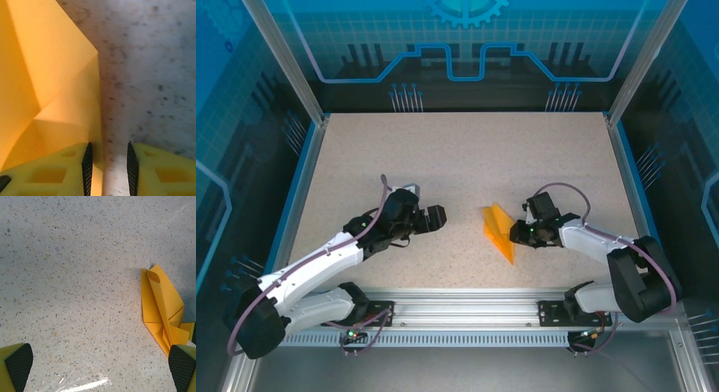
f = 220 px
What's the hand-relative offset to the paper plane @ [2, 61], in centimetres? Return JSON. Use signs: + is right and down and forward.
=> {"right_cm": -5.4, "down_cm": -3.0, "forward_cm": 3.0}
